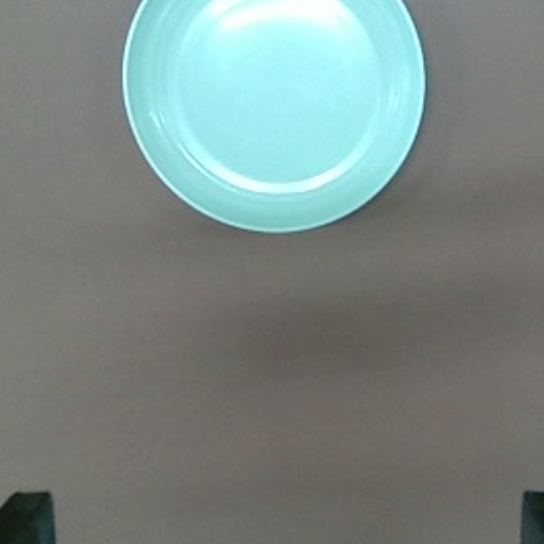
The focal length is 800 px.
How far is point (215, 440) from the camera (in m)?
0.60
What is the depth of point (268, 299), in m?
0.57
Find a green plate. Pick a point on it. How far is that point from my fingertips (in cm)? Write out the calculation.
Where the fingertips would meet: at (290, 509), depth ≈ 16.4 cm
Green plate: at (273, 52), depth ≈ 53.1 cm
Ahead = object depth − fingertip depth = 53.1 − 16.4 = 36.7 cm
Right of the fingertips ≈ -3.4 cm
Down from the fingertips ≈ -16.7 cm
Distance = √(ahead² + right² + down²) = √(36.7² + (-3.4)² + (-16.7)²) = 40.5 cm
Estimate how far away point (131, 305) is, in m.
0.58
